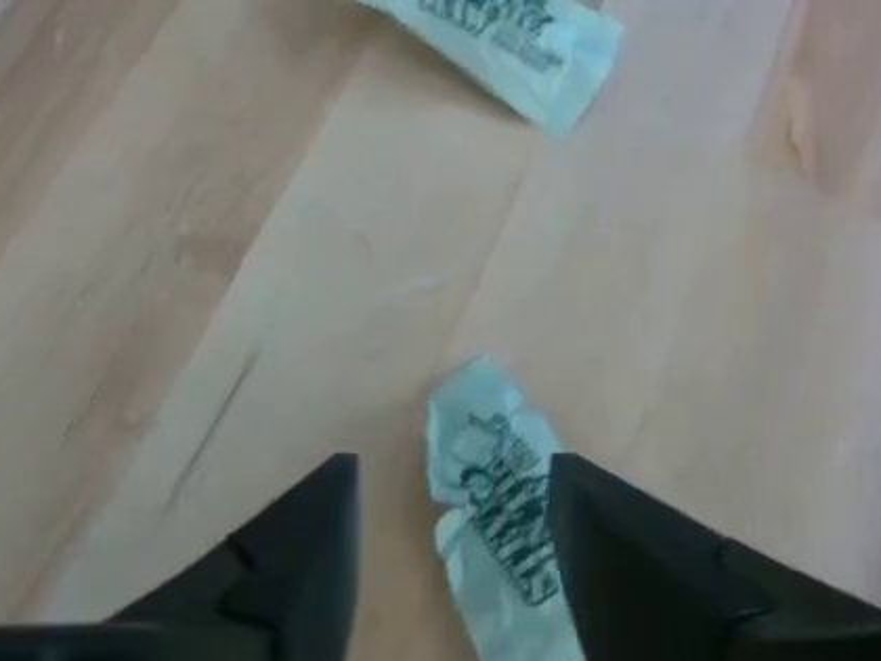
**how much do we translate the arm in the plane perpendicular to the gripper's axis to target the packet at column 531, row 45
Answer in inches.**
0.7 inches right and 2.8 inches up

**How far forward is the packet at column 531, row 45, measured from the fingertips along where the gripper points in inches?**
2.8 inches

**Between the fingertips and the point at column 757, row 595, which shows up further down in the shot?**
the point at column 757, row 595

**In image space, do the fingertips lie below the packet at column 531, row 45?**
yes

